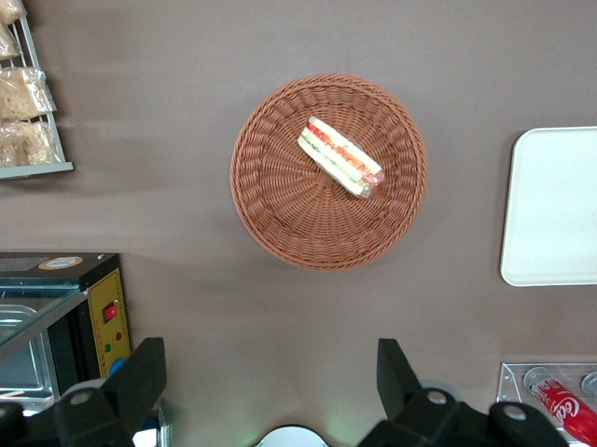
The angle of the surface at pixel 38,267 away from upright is 1 degree.
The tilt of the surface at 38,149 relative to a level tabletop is 17 degrees.
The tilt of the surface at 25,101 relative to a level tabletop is 11 degrees.
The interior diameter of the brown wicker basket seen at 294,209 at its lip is 27.4 cm.
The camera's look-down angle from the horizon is 76 degrees.
